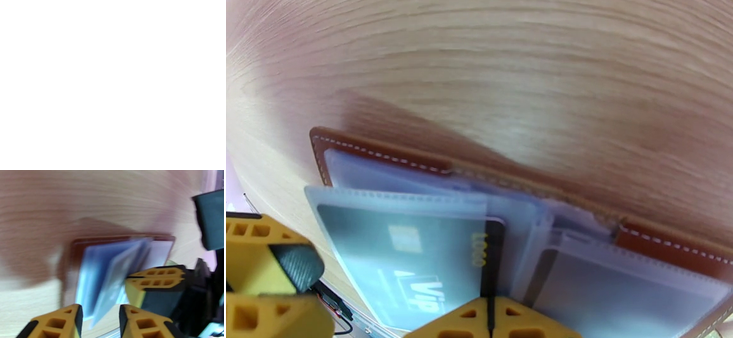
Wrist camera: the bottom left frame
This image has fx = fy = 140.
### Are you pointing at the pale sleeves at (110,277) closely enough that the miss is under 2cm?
yes

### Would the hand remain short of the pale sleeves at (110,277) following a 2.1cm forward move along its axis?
yes

